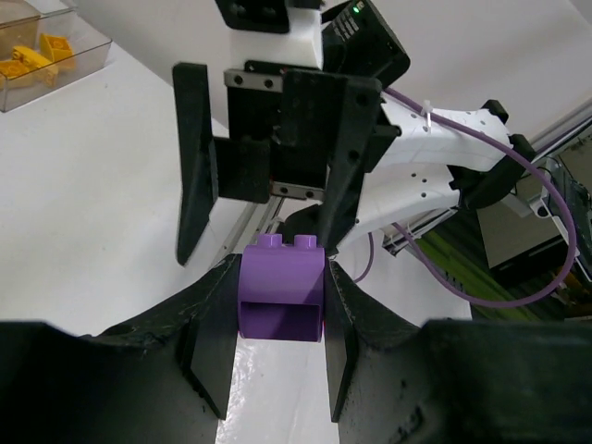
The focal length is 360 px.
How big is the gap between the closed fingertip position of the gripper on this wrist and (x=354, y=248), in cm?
68.7

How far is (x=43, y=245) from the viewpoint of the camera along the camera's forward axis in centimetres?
45.0

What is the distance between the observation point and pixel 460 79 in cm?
68.3

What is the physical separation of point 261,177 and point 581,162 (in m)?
3.81

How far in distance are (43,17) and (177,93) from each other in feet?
1.78

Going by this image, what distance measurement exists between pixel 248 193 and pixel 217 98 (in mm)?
594

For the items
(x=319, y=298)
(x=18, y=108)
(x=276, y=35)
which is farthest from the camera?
(x=18, y=108)

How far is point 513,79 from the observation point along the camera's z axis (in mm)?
660

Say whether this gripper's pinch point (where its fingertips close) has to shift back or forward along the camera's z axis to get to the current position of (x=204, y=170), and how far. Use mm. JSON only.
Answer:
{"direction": "forward", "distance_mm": 86}

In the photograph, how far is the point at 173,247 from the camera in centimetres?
55.8

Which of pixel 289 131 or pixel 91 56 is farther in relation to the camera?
pixel 91 56

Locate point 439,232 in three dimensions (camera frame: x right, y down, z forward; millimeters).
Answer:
(1264, 64, 3186)

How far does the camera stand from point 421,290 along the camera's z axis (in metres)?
0.90

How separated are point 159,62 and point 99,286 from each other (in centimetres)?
53.9

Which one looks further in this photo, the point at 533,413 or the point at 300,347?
the point at 300,347

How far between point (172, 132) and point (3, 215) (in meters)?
0.32

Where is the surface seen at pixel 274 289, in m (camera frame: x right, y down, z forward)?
(-0.008, 0.023, 0.134)

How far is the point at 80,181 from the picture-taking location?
20.69 inches

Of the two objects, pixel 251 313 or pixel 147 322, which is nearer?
pixel 147 322

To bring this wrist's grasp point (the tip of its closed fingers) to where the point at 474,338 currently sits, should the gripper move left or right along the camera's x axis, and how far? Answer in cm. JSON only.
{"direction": "right", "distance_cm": 2.2}

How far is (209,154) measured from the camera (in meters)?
0.24

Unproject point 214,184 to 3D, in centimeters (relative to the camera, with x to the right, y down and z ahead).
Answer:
(-5.9, -3.0, 26.3)

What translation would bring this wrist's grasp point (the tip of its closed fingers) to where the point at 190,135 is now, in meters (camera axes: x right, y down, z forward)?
(-0.060, -0.073, 0.078)

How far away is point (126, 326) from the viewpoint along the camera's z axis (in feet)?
0.25

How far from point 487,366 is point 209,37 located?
812mm

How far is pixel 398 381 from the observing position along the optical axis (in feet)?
0.15

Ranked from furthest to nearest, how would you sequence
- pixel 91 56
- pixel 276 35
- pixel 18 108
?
pixel 91 56 → pixel 18 108 → pixel 276 35
